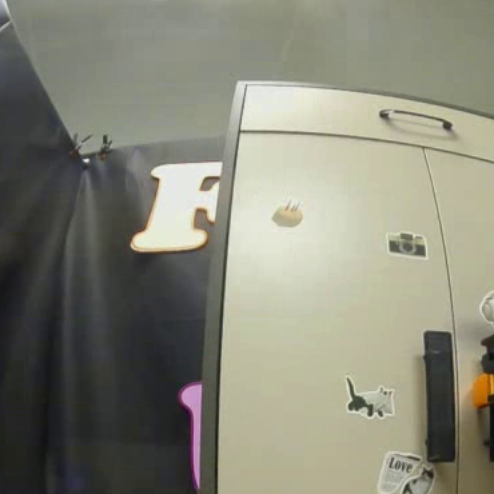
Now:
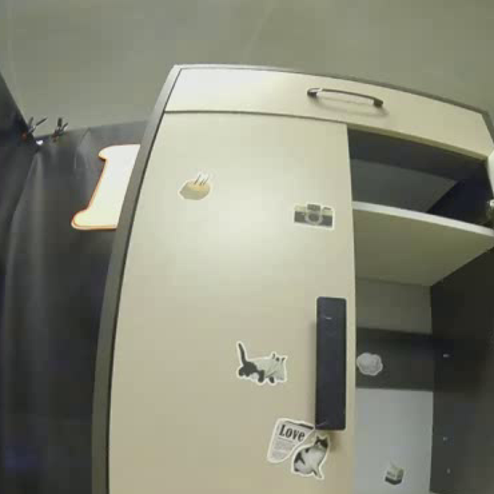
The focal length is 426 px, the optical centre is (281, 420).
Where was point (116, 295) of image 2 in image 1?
[217, 326]
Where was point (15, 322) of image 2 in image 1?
[76, 345]
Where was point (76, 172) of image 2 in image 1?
[129, 192]
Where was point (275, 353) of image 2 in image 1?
[383, 386]
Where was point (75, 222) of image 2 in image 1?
[134, 243]
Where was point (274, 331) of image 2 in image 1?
[378, 364]
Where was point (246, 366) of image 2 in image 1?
[355, 400]
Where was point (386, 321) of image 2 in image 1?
hidden
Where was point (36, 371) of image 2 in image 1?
[102, 396]
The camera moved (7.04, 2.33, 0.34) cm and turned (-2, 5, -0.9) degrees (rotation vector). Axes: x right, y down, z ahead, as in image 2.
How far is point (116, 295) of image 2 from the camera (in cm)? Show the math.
In image 1: (217, 326)
Lens distortion: too large to triangulate
Estimated depth ≈ 38.9 cm
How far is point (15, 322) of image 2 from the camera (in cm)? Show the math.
In image 1: (76, 345)
Lens distortion: too large to triangulate
Estimated depth ≈ 74.2 cm
